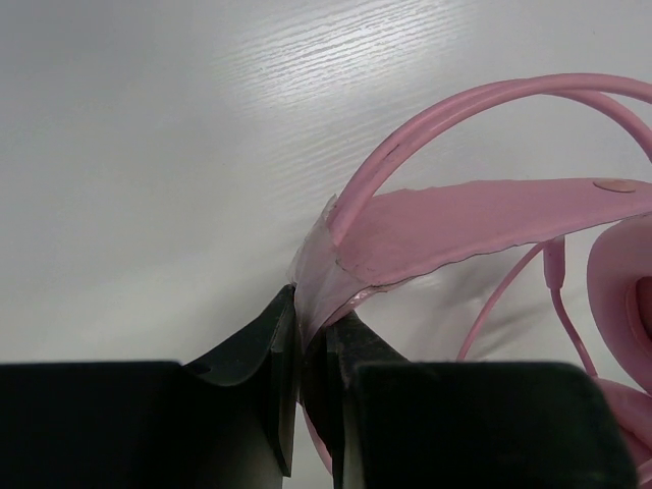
1. Camera distance of the spot at x=8, y=144? (Unit: centimeters)
Its depth is about 22.2 cm.
2. What distance separates the spot at x=51, y=198 from the camera? (Unit: centimeters)
It's about 23.0 cm away.
3. Tell me the distance from the viewpoint to the spot at x=87, y=202. (Unit: centimeters)
It's 23.3 cm away.
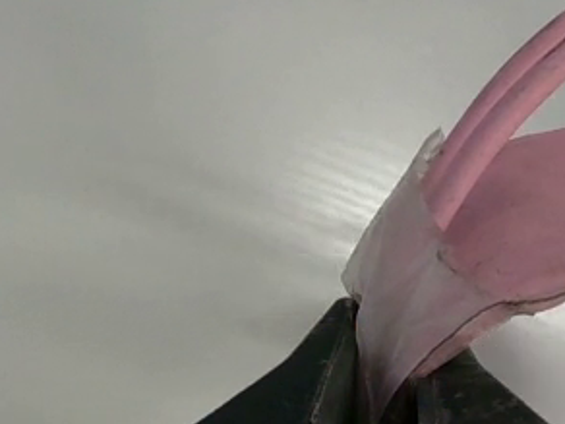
4. Camera distance of the spot at x=387, y=140? (Unit: centimeters)
Its depth is about 31.4 cm.
5. What distance separates the spot at x=196, y=146 from the camera? (Unit: centimeters)
It's about 30.1 cm away.
6. Tell me the distance from the viewpoint to the spot at x=355, y=134. (Unit: centimeters)
It's 31.2 cm away.
